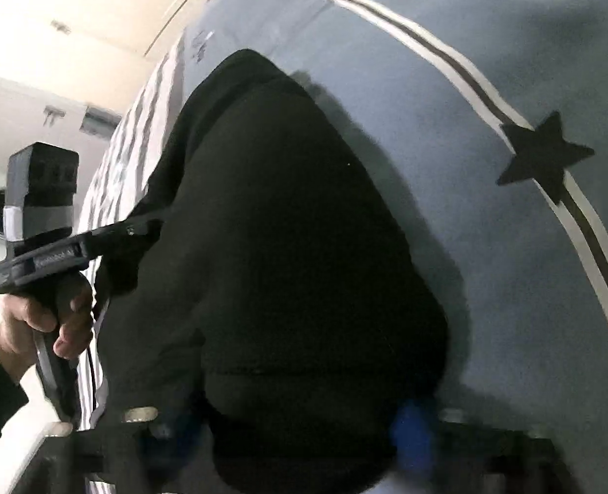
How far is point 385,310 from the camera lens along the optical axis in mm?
94

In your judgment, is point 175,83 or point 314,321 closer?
point 314,321

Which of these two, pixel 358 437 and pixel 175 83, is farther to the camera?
pixel 175 83

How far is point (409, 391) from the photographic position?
83 mm

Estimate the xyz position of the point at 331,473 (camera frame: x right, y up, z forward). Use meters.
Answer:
(0.009, -0.070, 0.075)

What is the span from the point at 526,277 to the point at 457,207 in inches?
1.39

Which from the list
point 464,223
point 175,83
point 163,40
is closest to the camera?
point 464,223

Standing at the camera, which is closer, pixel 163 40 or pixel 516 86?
pixel 516 86

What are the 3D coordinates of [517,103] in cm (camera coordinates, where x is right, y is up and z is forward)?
(8.4, 5.9, 8.8)

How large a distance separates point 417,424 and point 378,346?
0.091 ft

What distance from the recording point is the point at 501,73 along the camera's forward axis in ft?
0.306

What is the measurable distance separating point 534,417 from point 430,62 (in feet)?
0.506

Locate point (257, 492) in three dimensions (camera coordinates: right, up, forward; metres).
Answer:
(-0.015, -0.081, 0.075)

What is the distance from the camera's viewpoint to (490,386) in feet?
0.255

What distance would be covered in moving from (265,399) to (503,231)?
94 millimetres

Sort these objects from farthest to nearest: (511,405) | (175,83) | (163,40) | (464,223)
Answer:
(163,40), (175,83), (464,223), (511,405)

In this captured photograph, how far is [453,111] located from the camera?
0.108 metres

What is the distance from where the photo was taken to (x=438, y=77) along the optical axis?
0.381 feet

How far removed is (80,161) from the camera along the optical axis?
1.970 metres

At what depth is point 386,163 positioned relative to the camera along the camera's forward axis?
0.127 m

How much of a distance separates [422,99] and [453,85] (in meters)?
0.017

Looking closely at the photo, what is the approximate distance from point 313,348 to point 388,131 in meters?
0.101

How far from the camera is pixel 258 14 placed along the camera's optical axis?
0.288m
